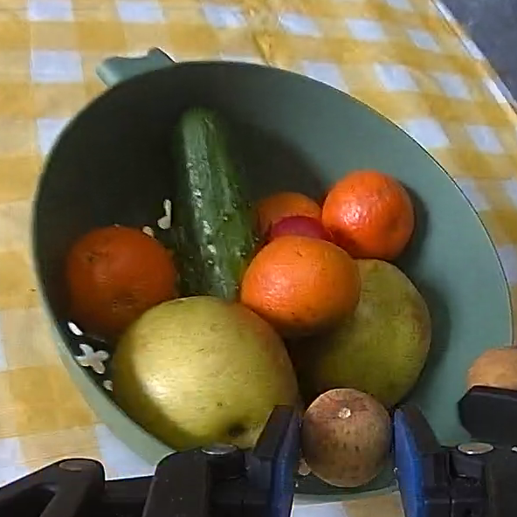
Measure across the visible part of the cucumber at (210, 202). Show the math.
Actual span: about 3.3 cm
Edge pixels: (172, 202), (250, 204)
Apparent span = sqrt((250 - 172)^2 + (204 - 202)^2) = 78 px
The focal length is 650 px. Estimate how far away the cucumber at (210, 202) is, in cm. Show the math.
Depth = focal length * actual span / apparent span = 650 * 3.3 / 78 = 27.5 cm
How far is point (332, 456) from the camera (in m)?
0.146
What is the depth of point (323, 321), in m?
0.236
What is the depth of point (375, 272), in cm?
27.9
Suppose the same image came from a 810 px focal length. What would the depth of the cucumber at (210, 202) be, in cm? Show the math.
Depth = focal length * actual span / apparent span = 810 * 3.3 / 78 = 34.3 cm
